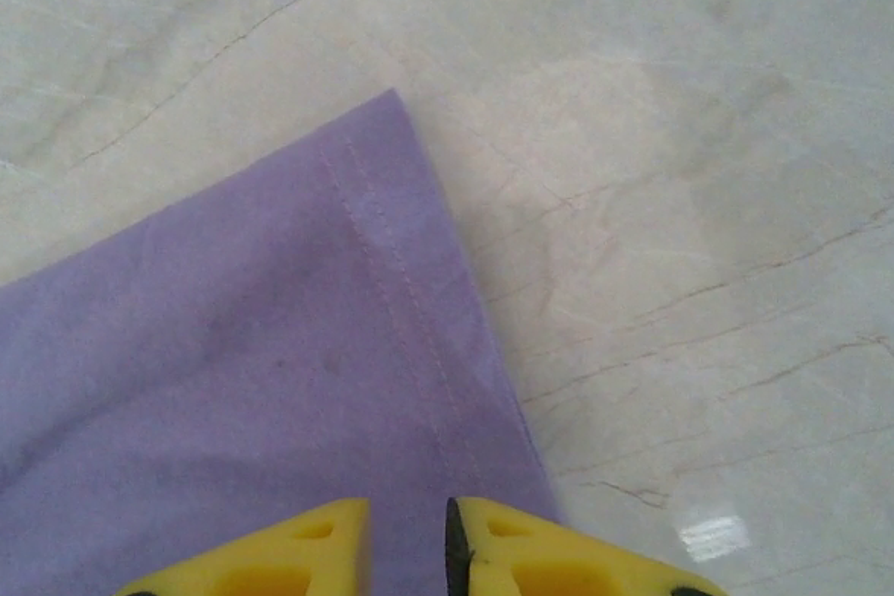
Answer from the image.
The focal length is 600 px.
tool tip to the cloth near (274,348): 7.8 centimeters
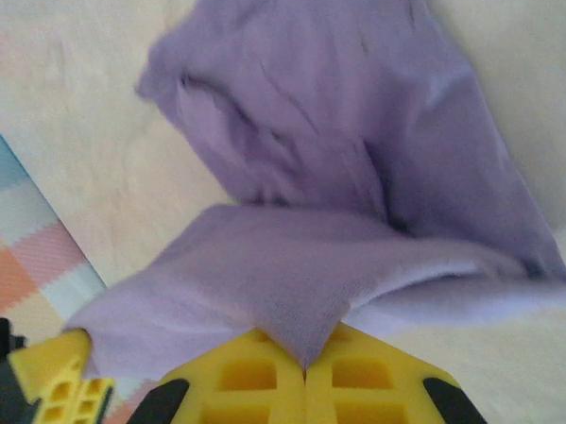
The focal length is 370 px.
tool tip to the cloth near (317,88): 16.8 centimeters
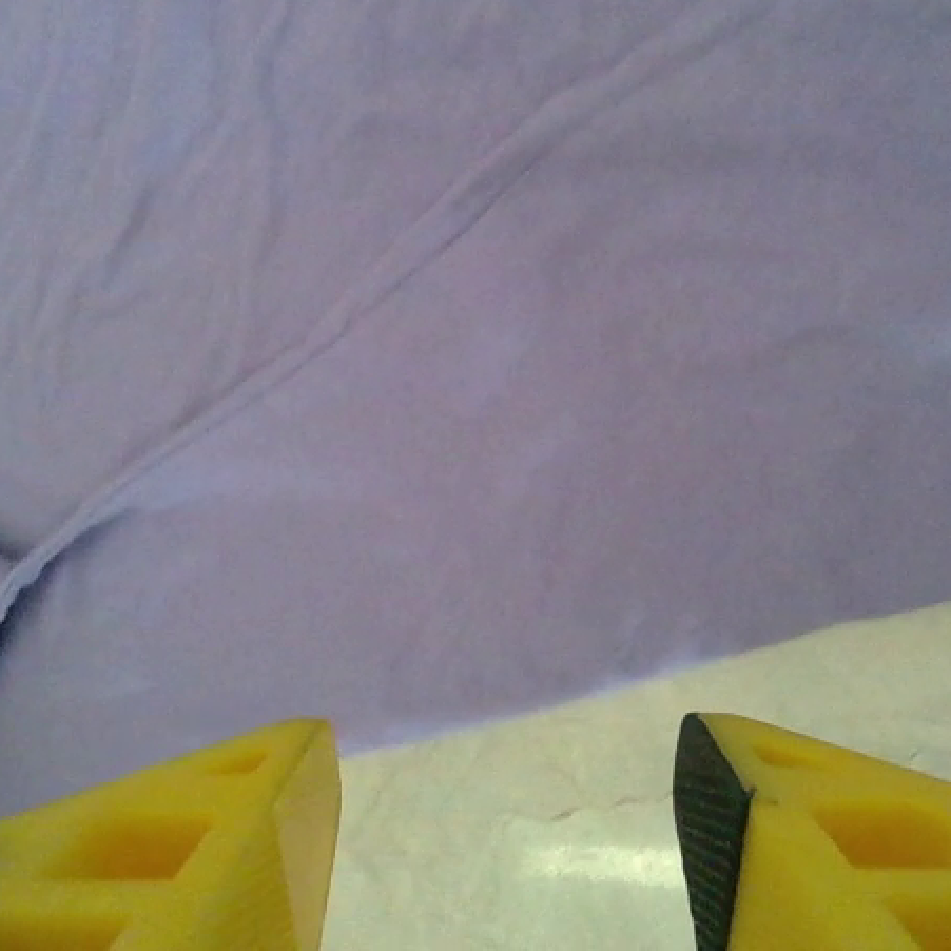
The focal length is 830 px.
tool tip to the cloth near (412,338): 19.3 centimeters
